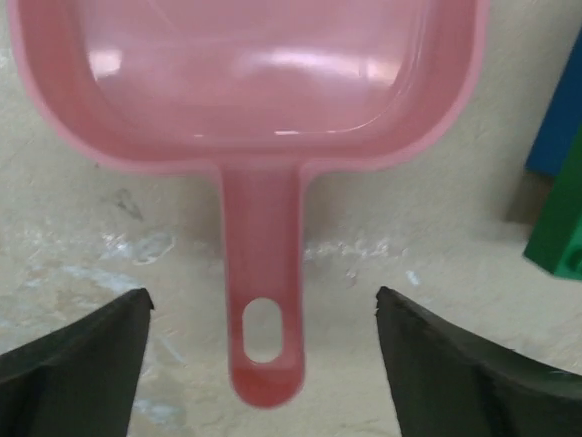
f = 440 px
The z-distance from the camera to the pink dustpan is 15.9 cm.
